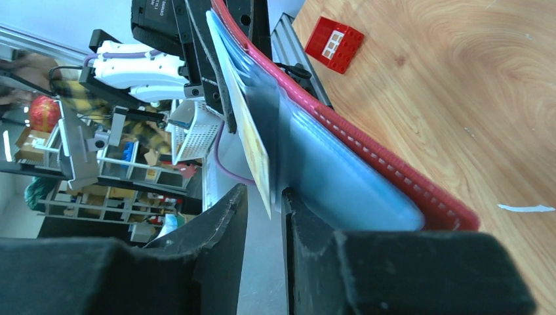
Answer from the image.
point-to-point distance the red ribbed block at (339, 43)–the card holder at (341, 177) - 361 millimeters
the red ribbed block grip opening - 63 millimeters
depth to the red ribbed block - 410 millimeters
